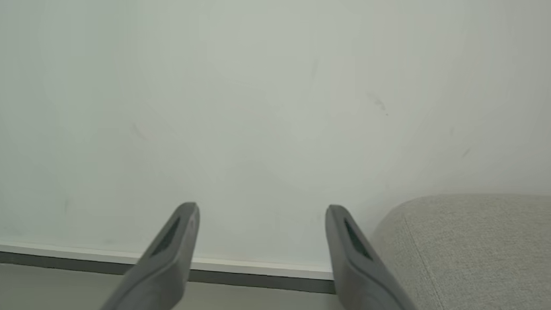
Prompt: Find the distance between the spot at (283, 76) and the camera. Report lengths in cm. Leave out the unit.
Response: 54.9

Prompt: Find the distance between the spot at (98, 39) and the camera. Report lengths in cm. Leave out the unit.
Response: 55.2

Prompt: Find the distance between the spot at (272, 114) and the camera. Report lengths in cm. Leave out the unit.
Response: 57.4

Prompt: Find the distance between the spot at (166, 257) and the camera. Report lengths in cm. Leave out the unit.
Response: 8.3

Prompt: Find the distance between the spot at (96, 158) and the camera. Report lengths in cm. Leave out the unit.
Response: 64.1

Prompt: Find the distance between the spot at (417, 190) and the camera. Report lengths in cm. Leave out the unit.
Response: 60.3

